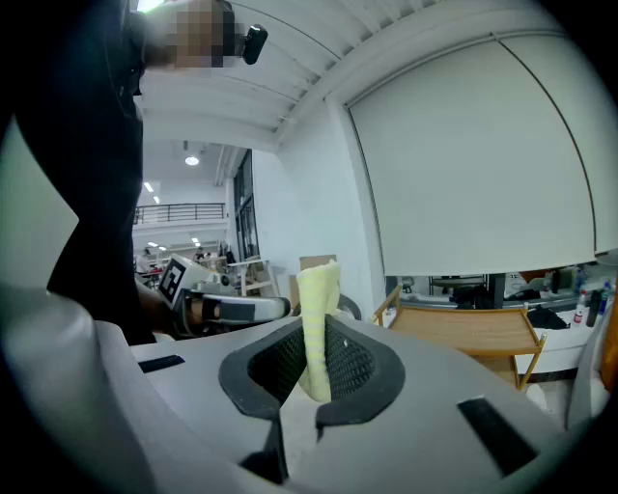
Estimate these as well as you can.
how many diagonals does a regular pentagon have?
Five
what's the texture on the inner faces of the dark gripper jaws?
They have a fine textured, grid-like pattern.
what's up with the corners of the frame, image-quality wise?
Dark fisheye vignetting
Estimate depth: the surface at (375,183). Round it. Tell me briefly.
It's about 1.17 m away.
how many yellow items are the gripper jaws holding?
The jaws are holding one yellow item.
